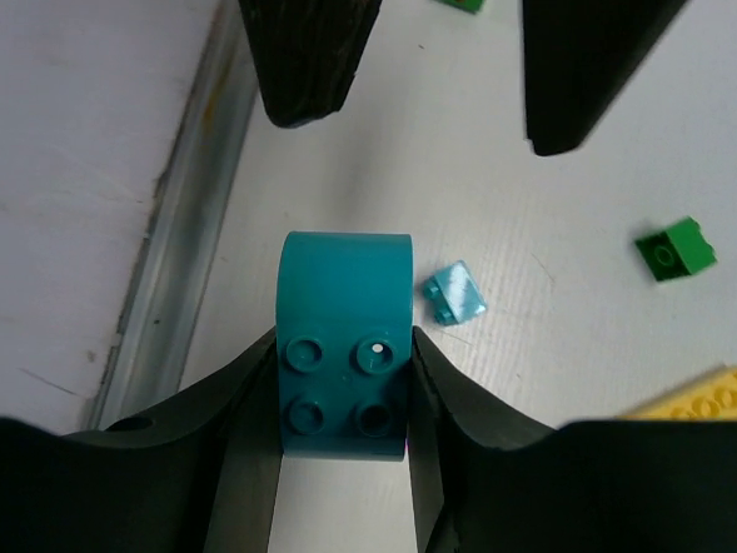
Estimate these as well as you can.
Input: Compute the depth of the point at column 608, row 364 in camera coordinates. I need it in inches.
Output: 11.9in
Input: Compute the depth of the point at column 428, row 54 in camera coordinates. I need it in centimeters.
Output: 32.7cm
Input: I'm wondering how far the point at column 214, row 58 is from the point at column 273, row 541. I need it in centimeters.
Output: 29.9cm
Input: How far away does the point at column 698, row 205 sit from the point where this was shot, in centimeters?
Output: 32.3cm
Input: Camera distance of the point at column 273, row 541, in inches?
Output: 10.8in
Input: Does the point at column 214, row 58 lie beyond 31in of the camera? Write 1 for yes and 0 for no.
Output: 0
